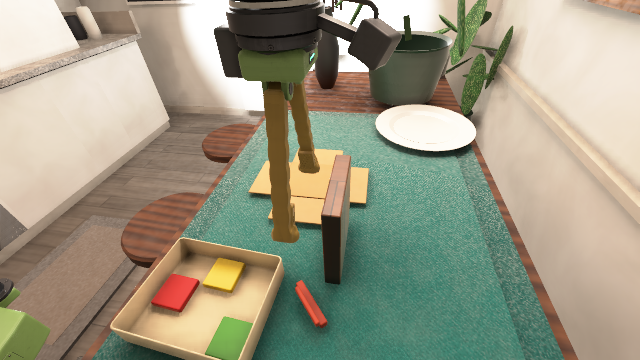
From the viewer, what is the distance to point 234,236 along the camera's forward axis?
2.003ft

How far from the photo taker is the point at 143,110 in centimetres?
276.6

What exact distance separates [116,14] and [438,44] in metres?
2.865

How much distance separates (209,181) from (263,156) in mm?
1685

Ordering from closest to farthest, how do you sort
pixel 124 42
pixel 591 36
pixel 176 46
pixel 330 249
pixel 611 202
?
pixel 330 249 → pixel 611 202 → pixel 591 36 → pixel 124 42 → pixel 176 46

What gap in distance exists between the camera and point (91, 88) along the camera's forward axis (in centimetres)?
224.0

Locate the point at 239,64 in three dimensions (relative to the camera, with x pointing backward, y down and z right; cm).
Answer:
(-21.0, -8.8, -6.2)

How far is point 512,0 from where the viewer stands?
6.700ft

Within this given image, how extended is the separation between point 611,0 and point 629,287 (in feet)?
3.631

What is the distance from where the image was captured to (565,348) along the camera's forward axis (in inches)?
17.11

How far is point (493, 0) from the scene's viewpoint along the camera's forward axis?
2208 millimetres

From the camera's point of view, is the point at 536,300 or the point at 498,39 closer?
the point at 536,300

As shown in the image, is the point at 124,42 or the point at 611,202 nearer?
the point at 611,202

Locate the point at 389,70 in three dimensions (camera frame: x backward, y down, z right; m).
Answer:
(-1.010, -0.403, 0.256)

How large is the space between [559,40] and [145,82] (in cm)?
330.9

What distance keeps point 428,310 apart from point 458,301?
0.190 feet

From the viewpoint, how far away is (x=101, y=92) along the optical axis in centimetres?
232.4

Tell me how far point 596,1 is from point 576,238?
1025 millimetres

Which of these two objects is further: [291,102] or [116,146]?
[116,146]

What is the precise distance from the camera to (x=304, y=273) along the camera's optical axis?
1.746ft

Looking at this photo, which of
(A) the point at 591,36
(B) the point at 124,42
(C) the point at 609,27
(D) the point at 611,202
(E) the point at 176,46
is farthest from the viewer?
(E) the point at 176,46

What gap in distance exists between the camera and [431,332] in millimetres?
441

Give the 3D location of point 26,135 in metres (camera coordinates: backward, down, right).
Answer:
(-1.842, -0.298, -1.969)
